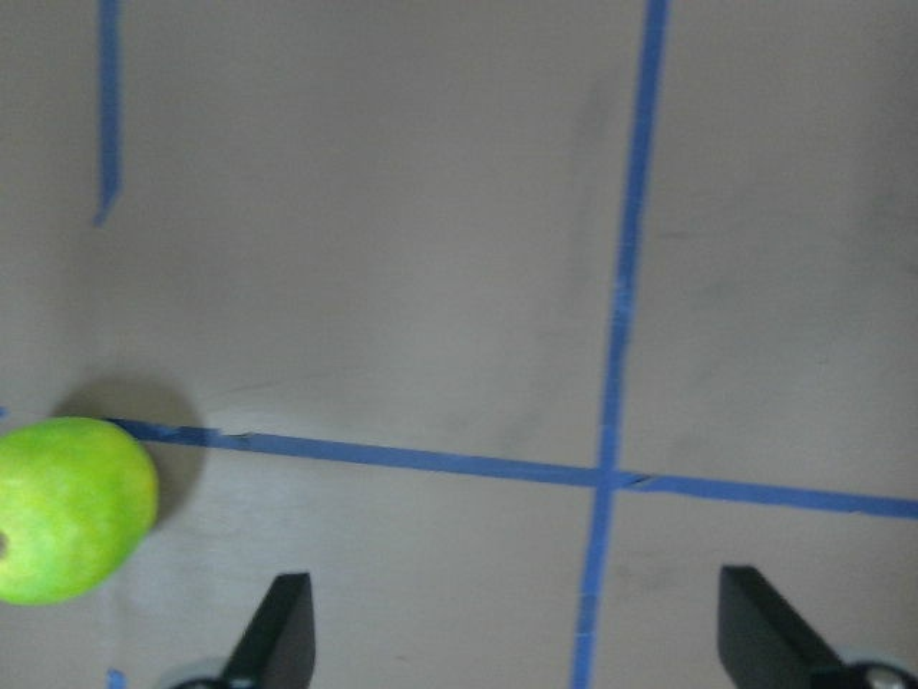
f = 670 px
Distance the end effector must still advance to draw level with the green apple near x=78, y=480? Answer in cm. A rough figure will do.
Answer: 12 cm
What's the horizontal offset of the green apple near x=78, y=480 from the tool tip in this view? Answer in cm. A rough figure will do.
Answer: left: 17 cm
